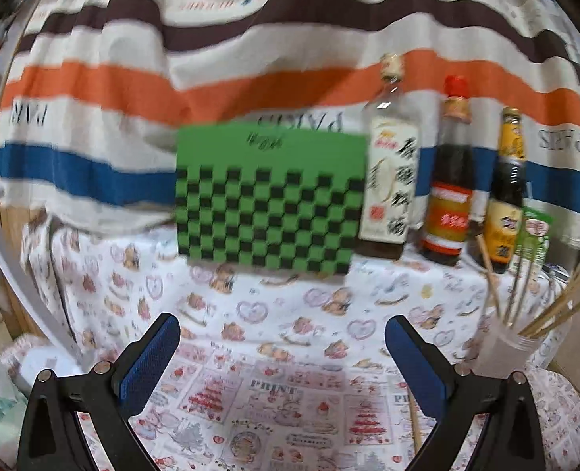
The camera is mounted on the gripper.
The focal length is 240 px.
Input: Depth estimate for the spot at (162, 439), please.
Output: About 15 centimetres
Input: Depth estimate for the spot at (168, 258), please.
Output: About 26 centimetres
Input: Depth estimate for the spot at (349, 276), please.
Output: About 25 centimetres
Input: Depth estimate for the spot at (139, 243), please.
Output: About 26 centimetres
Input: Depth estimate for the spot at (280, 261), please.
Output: About 23 centimetres
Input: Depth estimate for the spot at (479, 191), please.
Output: About 27 centimetres
